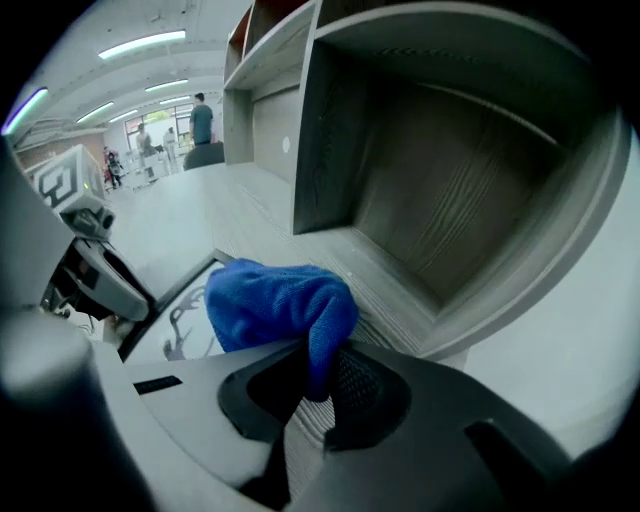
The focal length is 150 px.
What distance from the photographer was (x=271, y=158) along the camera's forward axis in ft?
1.599

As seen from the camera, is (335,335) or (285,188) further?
(285,188)

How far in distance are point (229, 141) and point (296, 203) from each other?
2.036ft

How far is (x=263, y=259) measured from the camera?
205 mm

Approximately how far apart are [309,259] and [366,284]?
8.8 cm

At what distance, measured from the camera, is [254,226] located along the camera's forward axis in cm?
25.5

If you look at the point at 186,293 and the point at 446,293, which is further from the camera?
the point at 446,293

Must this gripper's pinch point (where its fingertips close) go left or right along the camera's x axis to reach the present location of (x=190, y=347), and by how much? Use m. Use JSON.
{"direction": "left", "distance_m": 0.116}

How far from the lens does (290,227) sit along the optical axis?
0.248m

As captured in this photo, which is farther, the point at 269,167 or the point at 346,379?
the point at 269,167

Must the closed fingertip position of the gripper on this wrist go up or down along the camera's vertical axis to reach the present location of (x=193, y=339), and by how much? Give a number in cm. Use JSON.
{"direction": "down", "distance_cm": 2.6}

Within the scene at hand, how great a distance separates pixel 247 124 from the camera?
1.602 ft

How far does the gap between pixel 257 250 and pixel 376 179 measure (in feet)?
0.748

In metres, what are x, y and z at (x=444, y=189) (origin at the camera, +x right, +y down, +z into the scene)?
(0.167, -0.093, 0.160)

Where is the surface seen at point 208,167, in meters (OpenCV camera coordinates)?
(-0.503, -0.407, 0.525)

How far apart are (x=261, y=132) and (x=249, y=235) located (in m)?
0.537

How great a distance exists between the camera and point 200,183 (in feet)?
1.257

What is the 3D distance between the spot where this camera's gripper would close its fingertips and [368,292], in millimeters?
111

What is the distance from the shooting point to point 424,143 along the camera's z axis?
6.03 inches

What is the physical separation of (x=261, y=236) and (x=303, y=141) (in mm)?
155

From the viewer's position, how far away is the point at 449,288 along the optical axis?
0.191 meters

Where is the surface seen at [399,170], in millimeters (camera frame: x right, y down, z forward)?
(122, -135, 198)

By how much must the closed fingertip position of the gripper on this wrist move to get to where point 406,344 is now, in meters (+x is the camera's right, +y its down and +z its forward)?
(0.105, 0.046, 0.039)

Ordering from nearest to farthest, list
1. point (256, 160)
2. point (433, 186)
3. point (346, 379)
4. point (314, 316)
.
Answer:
point (346, 379)
point (314, 316)
point (433, 186)
point (256, 160)

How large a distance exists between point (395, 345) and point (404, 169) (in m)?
0.240

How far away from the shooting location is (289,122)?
34.1cm

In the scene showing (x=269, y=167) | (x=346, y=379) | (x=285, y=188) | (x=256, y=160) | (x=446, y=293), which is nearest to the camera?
(x=346, y=379)
